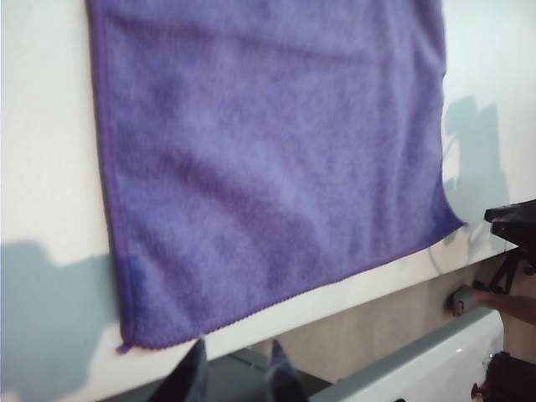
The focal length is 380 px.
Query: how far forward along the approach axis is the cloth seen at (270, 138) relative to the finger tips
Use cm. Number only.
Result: 13.8
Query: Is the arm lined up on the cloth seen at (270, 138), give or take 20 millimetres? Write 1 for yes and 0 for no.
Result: 1
